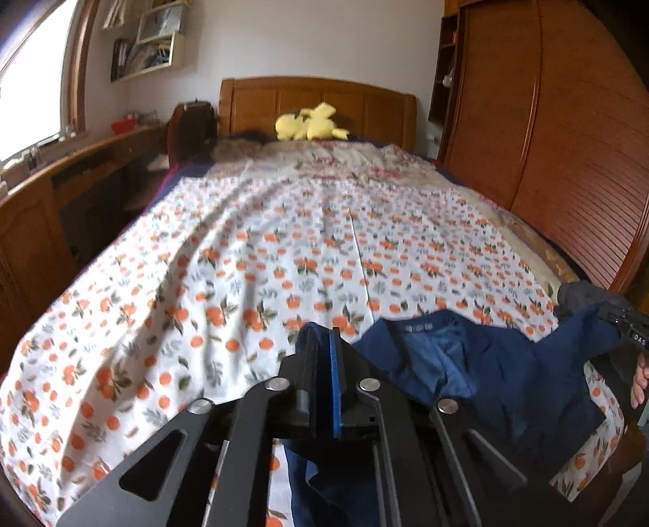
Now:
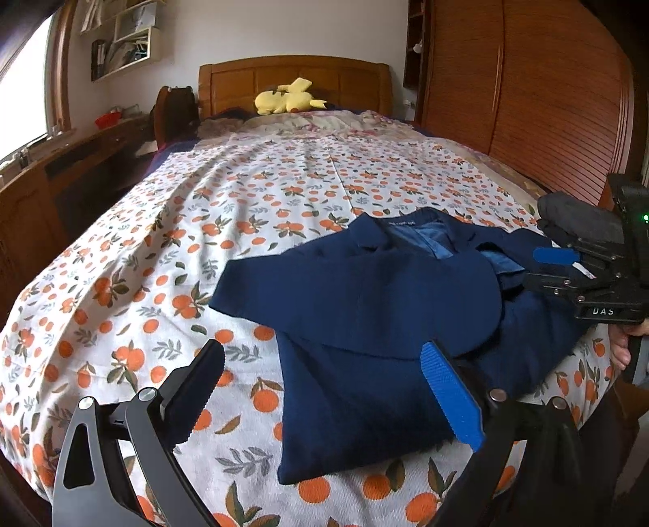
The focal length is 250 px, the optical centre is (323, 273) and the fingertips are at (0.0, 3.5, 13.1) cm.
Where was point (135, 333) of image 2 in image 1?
[144, 440]
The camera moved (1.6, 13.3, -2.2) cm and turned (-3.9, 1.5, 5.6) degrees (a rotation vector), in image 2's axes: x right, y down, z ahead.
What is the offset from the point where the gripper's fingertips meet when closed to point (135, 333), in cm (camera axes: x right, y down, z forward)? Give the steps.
In image 1: (144, 440)
Lens distortion: too large to triangulate
Depth ~ 21.3 cm
Right of the camera ~ -20.8 cm
Down from the camera ~ 6.7 cm
Offset = (right, down, depth) - fingertips = (-20.8, 6.7, 21.3) - (0.0, 3.5, 13.1) = (-20.8, 3.2, 8.2) cm
Would the fingertips close on that exact spot? no
